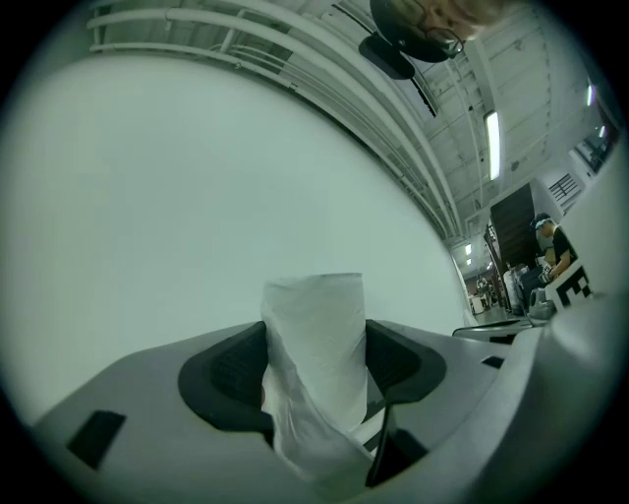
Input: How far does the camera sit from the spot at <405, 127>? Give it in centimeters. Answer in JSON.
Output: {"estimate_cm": 103.6}
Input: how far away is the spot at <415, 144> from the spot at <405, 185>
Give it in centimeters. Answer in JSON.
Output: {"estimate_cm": 59.1}
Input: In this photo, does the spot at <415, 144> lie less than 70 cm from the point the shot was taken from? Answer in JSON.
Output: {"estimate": false}
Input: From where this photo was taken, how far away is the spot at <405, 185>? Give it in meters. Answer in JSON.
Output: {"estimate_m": 1.697}
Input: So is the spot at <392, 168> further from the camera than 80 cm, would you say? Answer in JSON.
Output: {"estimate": true}
